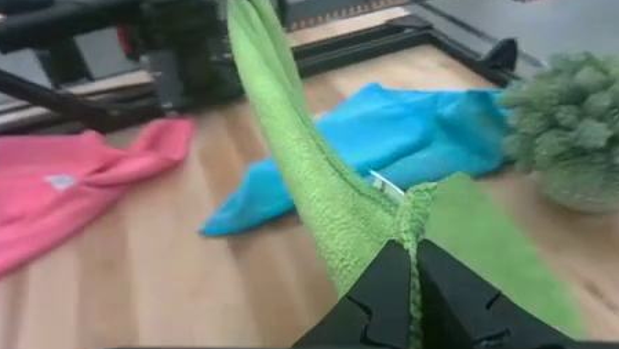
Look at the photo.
[request] Distance from point column 233, row 109 to point column 441, row 131? Report lengths in cm. Tell me briefly.
[reply] About 29 centimetres apart.
[request] Check: point column 126, row 210 nearer than 80 centimetres to camera?
[reply] yes
[request] Distance from camera: which is greater, point column 233, row 109 or point column 196, row 309? Tell me briefly.
[reply] I'd go with point column 233, row 109.
[request] Find the real distance, not the image one, between point column 126, row 210 and point column 8, row 144. Report lengths in cm. Tell me briefly.
[reply] Roughly 21 centimetres in a straight line.
[request] please estimate depth for point column 8, row 144
Report lengths in cm. Tell me briefly.
[reply] Looks like 59 centimetres.
[request] Give the 3D distance separating point column 40, row 153 and point column 196, row 309. Report lengths in cm. Tell me briefly.
[reply] I'd say 32 centimetres.
[request] Estimate depth: point column 441, row 131. Report lengths in cm. Tell me briefly.
[reply] Estimated at 51 centimetres.
